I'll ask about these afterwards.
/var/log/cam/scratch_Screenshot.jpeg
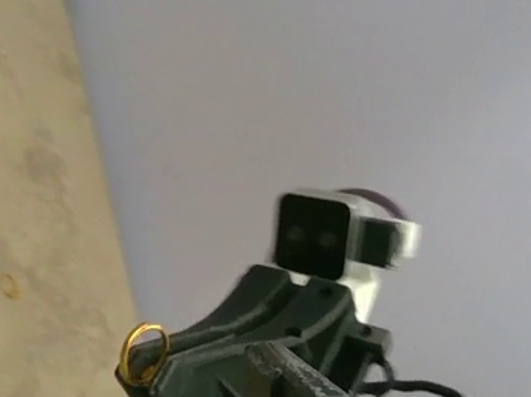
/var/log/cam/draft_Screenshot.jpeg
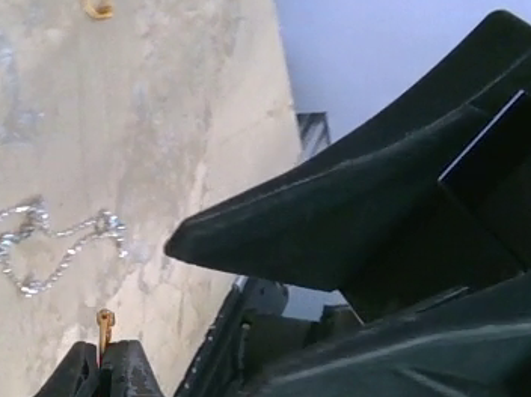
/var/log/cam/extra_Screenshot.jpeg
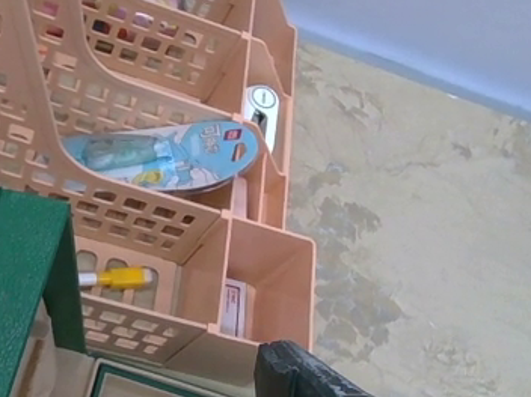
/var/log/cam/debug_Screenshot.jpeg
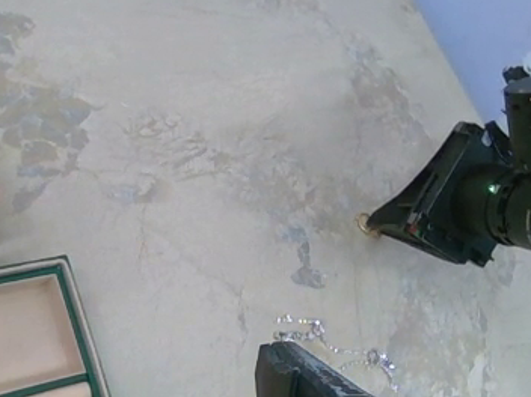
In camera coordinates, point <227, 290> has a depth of 505 mm.
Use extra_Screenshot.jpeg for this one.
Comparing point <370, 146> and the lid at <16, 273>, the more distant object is point <370, 146>.
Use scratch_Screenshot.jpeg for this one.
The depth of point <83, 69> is 905 mm.
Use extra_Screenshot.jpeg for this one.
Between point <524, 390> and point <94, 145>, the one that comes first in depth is point <94, 145>.
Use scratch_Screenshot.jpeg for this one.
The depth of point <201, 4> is 889 mm.
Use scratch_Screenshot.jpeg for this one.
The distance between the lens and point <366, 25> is 831 mm.
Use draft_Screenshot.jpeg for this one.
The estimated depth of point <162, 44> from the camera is 437 mm.
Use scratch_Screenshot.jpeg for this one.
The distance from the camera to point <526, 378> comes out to 764 mm.
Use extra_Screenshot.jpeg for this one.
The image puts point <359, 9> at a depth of 675 mm.
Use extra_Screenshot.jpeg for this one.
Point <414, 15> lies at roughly 684 mm from the camera.
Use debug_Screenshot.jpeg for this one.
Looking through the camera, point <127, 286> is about 456 mm away.
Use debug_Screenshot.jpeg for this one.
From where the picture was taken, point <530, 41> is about 812 mm away.
